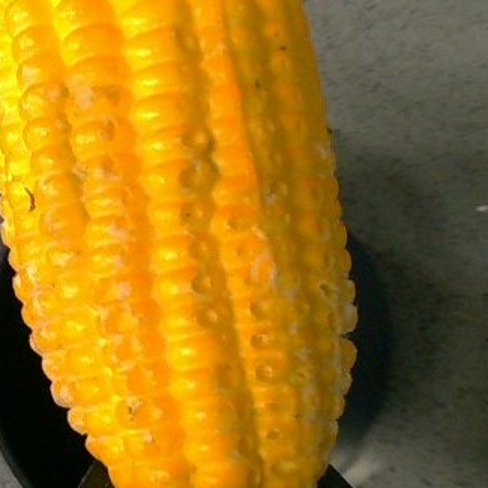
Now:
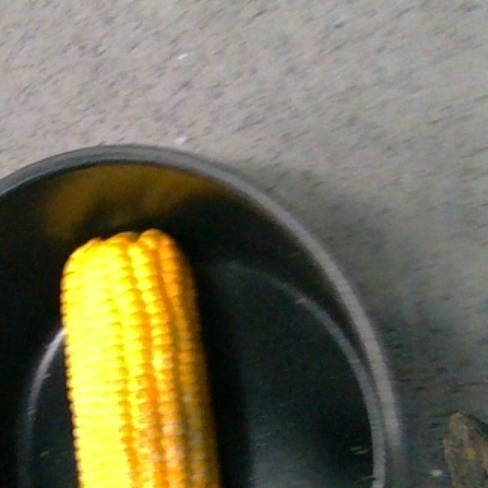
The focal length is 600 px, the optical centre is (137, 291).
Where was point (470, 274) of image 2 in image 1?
[461, 209]
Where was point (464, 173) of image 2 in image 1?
[463, 128]
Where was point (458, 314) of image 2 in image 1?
[449, 241]
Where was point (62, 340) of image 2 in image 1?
hidden
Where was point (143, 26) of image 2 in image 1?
hidden
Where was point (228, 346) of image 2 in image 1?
hidden
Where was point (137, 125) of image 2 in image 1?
hidden
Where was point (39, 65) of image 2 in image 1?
hidden
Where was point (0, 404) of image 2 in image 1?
hidden
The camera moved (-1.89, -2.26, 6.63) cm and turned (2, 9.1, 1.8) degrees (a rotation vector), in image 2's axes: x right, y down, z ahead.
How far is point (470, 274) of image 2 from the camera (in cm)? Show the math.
In image 1: (461, 209)
Lens distortion: small
Without the rotation = (461, 209) rotated by (-2, -9.1, -1.8) degrees = (344, 227)
Parallax in x = 344 - 470 = -126 px
Pixels from centre = 344 - 137 = 207 px
Depth = (focal length * move right - pixels from centre * move ahead) / parallax = (600 * (-1.89) - 207 * 6.63) / (-126) = (-1134 - 1372.41) / (-126) = -2506.41 / (-126) = 19.9 cm
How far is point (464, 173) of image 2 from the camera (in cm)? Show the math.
In image 1: (463, 128)
Lens distortion: small
Without the rotation = (463, 128) rotated by (-2, -9.1, -1.8) degrees = (342, 153)
Parallax in x = 342 - 464 = -122 px
Pixels from centre = 342 - 137 = 205 px
Depth = (focal length * move right - pixels from centre * move ahead) / parallax = (600 * (-1.89) - 205 * 6.63) / (-122) = (-1134 - 1359.15) / (-122) = -2493.15 / (-122) = 20.4 cm
